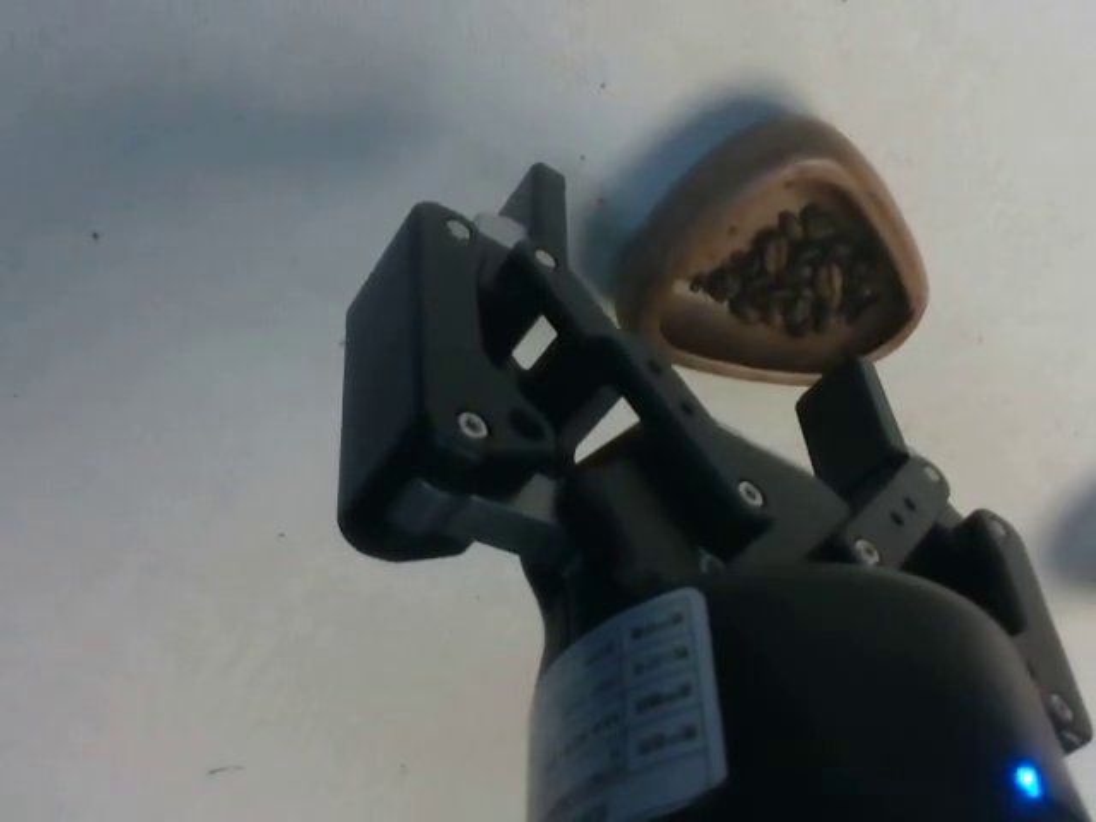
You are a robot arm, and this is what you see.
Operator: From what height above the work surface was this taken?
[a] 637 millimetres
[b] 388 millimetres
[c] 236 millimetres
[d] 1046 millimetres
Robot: c
